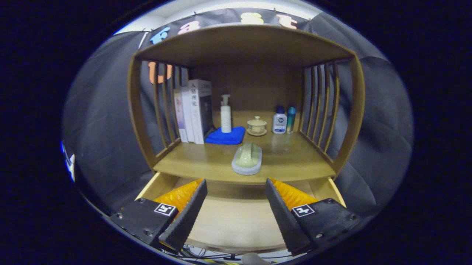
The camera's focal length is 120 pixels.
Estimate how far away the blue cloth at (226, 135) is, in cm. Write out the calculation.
Actual size ≈ 14.0 cm
Endpoints: (208, 135), (243, 135)
Apparent size = 243 - 208 = 35 px
Depth = focal length * actual size / apparent size = 120 * 14.0 / 35 = 48.0 cm
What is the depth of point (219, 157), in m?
0.348
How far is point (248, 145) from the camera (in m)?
0.310
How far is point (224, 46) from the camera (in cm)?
23.9
